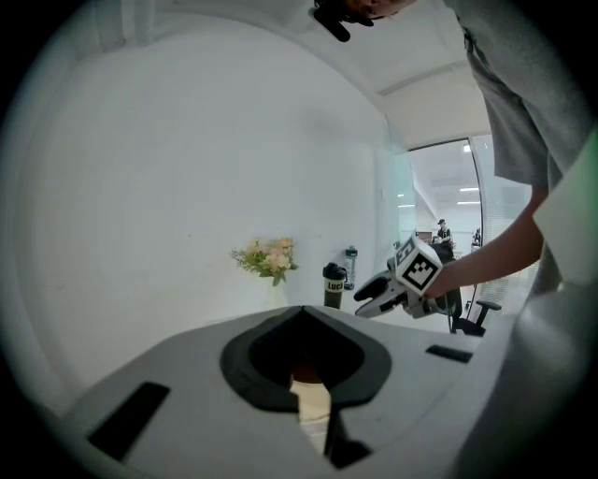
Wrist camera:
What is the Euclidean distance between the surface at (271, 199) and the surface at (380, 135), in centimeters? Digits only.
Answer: 131.3
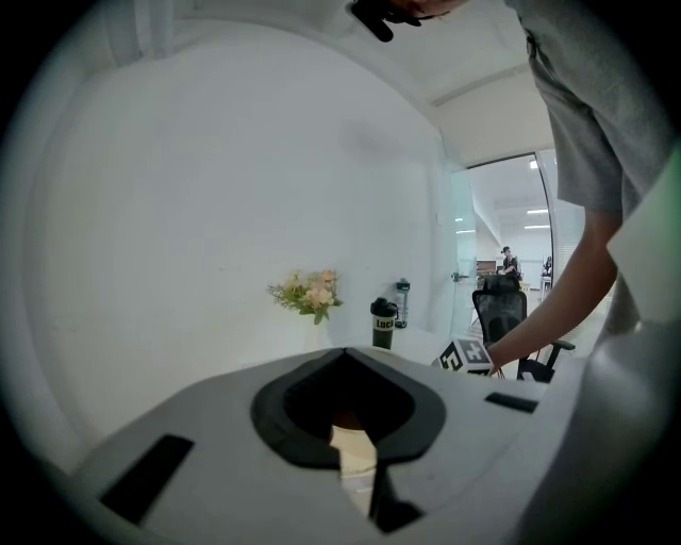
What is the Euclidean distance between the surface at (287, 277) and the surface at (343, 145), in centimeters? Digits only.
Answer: 60.6
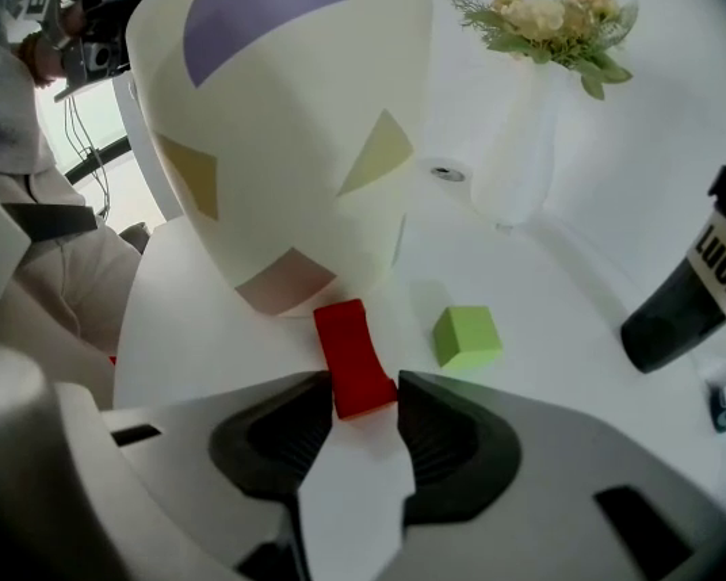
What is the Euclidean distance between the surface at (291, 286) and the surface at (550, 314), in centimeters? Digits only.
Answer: 22.5
